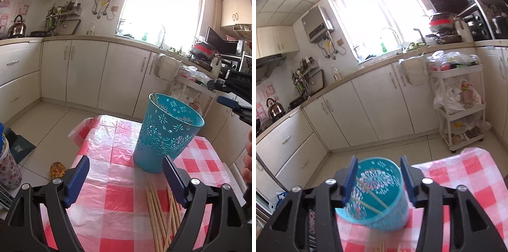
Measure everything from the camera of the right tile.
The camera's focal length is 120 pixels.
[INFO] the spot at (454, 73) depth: 53.6 cm.
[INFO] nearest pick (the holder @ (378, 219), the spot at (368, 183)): The holder @ (378, 219).
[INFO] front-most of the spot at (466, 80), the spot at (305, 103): The spot at (466, 80).
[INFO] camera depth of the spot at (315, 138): 130.6 cm.
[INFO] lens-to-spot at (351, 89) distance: 99.5 cm.
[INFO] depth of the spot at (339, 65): 137.5 cm.
